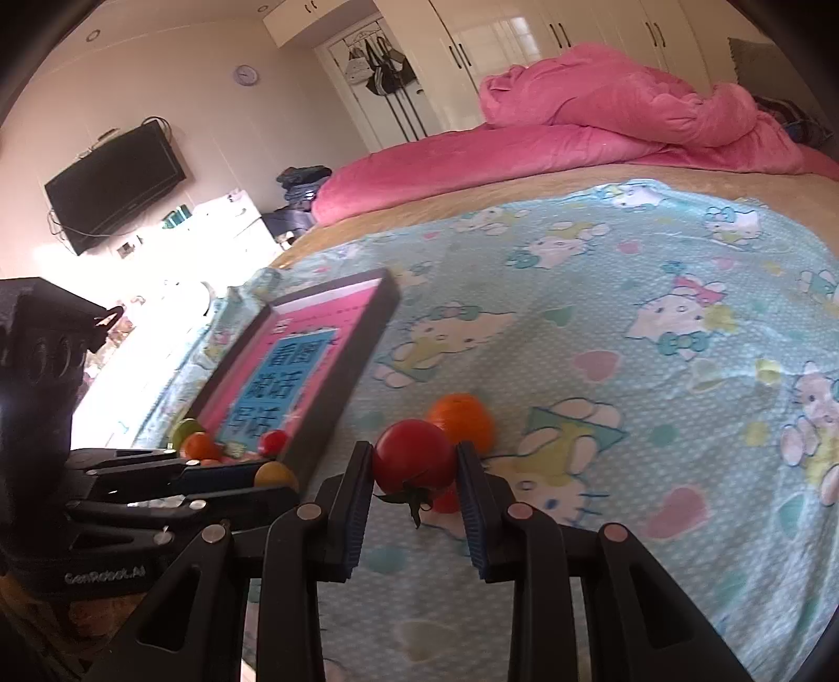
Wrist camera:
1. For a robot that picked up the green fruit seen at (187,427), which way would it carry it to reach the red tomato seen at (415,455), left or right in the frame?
Right.
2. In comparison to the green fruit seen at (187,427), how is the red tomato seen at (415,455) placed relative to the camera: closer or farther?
Closer.
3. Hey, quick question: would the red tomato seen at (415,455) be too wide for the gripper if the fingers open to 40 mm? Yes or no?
No.
